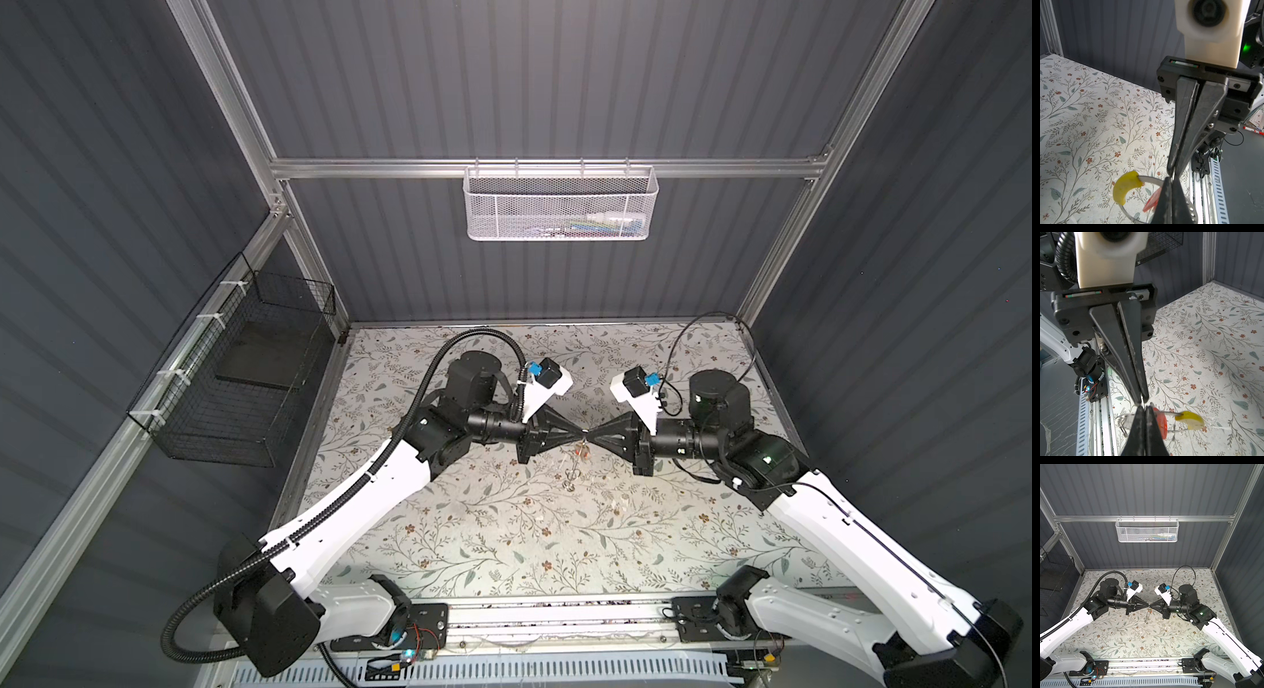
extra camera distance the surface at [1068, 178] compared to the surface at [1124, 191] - 21.7 cm.
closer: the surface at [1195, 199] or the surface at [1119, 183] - The surface at [1119, 183].
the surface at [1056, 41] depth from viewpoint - 69.2 cm.
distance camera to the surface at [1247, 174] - 46.7 cm.
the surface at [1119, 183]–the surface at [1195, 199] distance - 34.4 cm.
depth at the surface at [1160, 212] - 6.3 cm.
